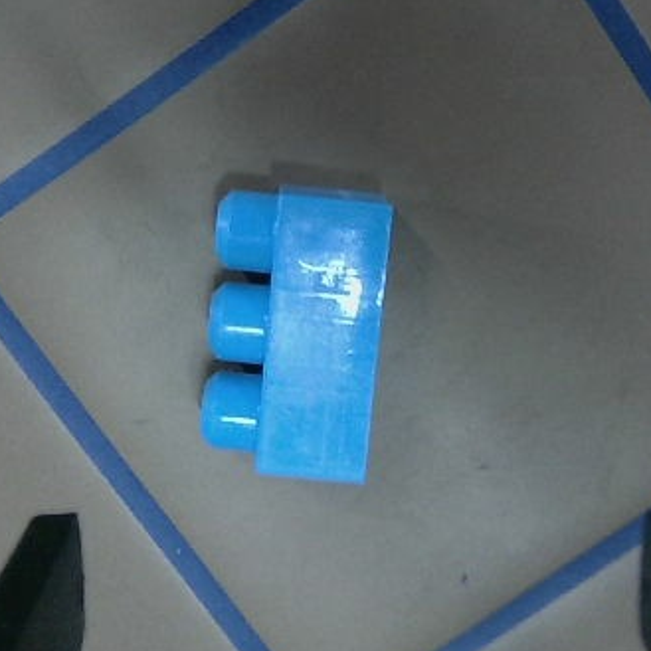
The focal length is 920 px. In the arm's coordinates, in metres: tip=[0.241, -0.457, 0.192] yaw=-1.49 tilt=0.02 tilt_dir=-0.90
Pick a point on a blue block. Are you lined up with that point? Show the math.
Blue block: at (305, 327)
Going straight down, the gripper lands at: (330, 334)
Error right in the image ≈ -0.008 m
Error up in the image ≈ 0.003 m
Image right, in the arm's axes = (cos(yaw), sin(yaw)) = (cos(-1.49), sin(-1.49)) = (0.081, -0.997)
Image up, in the arm's axes = (-sin(yaw), cos(yaw)) = (0.997, 0.081)
Move = error right × image right + error up × image up = -0.008 × (0.081, -0.997) + 0.003 × (0.997, 0.081) = (0.002, 0.008) m
Target = tip + move = (0.241, -0.457) + (0.002, 0.008) = (0.243, -0.449) m
Length of the move = √(0.002² + 0.008²) = 0.008 m
Lined up (within 0.02 m)? 0.008 < 0.02, so yes
